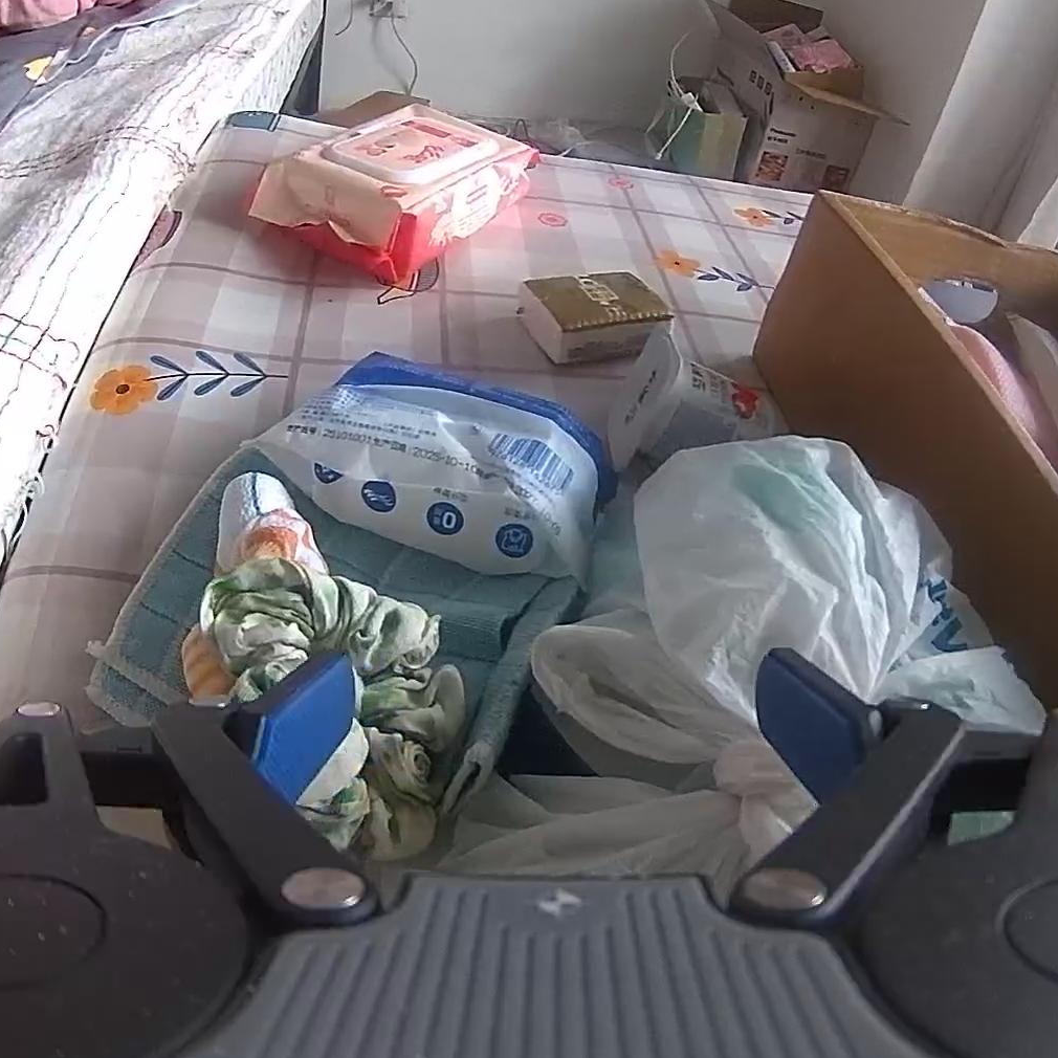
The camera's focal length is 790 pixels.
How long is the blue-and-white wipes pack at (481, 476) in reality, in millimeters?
roughly 127 millimeters

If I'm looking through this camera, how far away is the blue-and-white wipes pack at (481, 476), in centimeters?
roughly 29.2 centimeters

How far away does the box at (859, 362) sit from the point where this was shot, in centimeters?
roughly 36.8 centimeters

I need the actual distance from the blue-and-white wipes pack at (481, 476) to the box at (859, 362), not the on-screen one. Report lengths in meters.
roughly 0.202 meters

